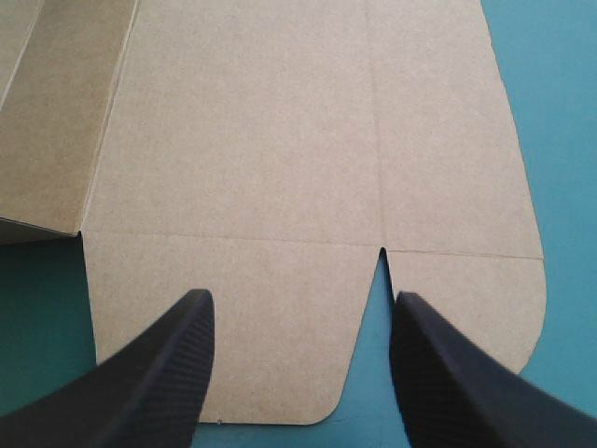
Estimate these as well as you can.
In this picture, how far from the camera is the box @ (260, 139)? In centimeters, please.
32.0 cm
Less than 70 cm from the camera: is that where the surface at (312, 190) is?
yes
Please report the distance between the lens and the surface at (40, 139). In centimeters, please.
31.4 cm
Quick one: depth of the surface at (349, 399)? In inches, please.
9.8 in
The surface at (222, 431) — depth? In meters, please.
0.241 m
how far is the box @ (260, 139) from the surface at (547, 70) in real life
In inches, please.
9.1 in
